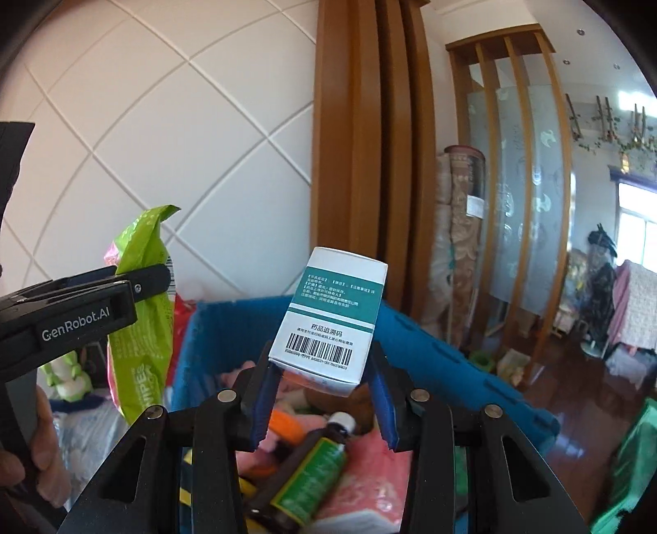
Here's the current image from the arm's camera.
Question: What depth does the camera see the point at (477, 344) at?
Answer: 1.232 m.

Question: How far does the camera sit from the point at (383, 243)?
Answer: 0.849 m.

Question: So is the blue bin at pixel (452, 362) further from the camera than 0.2 m, would you say? Write 1 for yes and 0 for no. Write "n/a" for anything that's not in the picture.
Answer: 1

